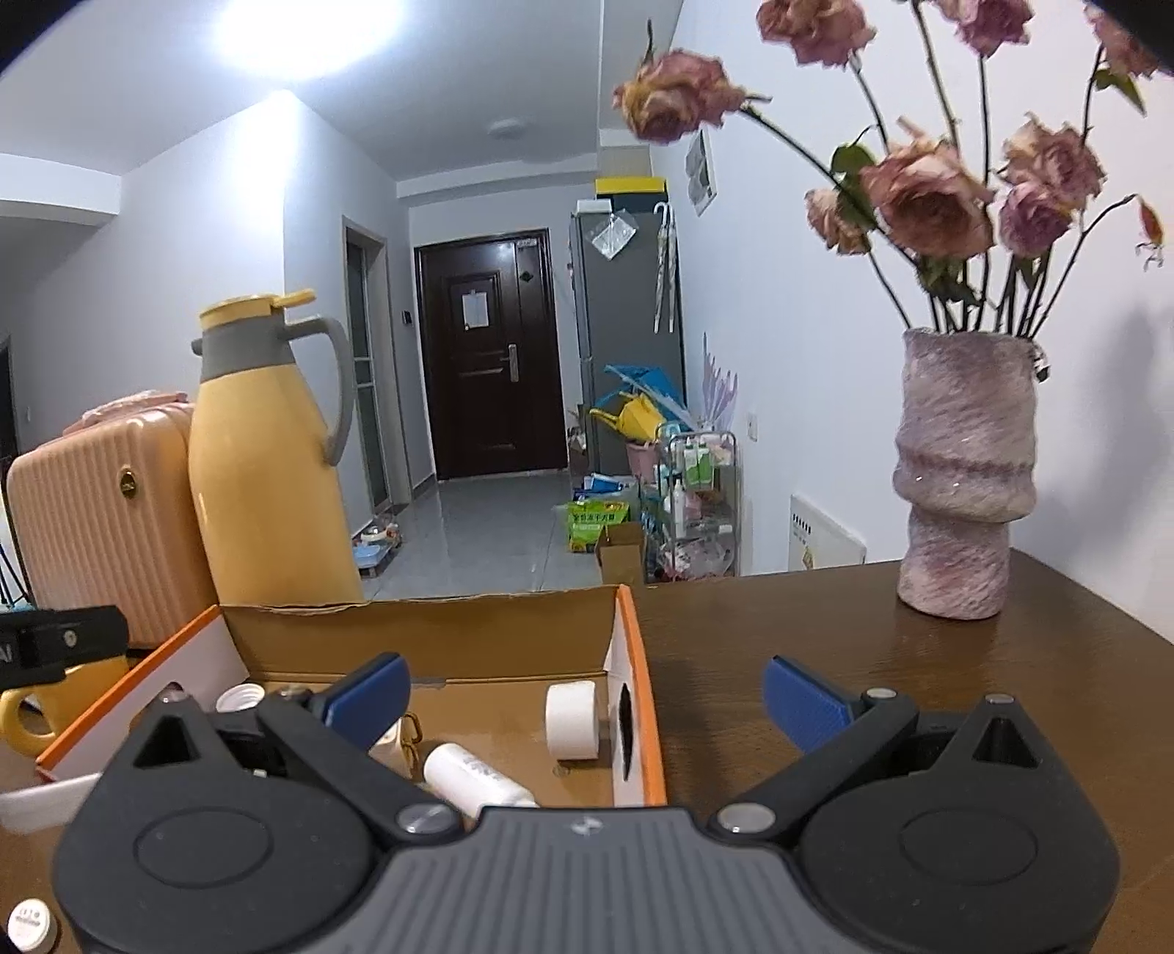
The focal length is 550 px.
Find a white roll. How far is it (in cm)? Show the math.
Location: (571, 720)
Endpoints: (544, 721), (599, 721)
Size in the image = 599 - 544 = 55 px
Real size ≈ 2.9 cm
Depth = focal length · real size / size in the image = 550 · 2.9 / 55 = 29.0 cm
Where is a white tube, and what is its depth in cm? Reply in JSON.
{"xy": [478, 780], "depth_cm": 24.6}
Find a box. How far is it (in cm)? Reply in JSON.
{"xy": [426, 624], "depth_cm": 36.9}
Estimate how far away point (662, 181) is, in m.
2.62
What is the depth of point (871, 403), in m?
0.94
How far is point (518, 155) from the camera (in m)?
3.58
